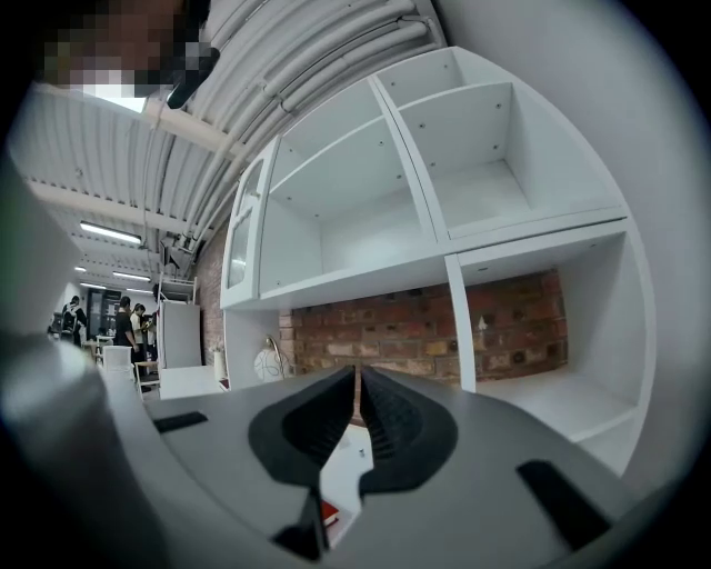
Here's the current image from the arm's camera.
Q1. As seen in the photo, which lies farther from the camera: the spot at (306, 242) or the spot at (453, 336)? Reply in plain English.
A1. The spot at (306, 242) is more distant.

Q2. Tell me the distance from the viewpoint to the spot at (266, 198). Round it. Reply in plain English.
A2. 44 centimeters from the camera.

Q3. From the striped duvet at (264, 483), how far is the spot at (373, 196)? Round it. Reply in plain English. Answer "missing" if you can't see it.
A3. missing

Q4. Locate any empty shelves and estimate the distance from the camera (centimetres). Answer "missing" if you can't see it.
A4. (444, 190), 42 centimeters

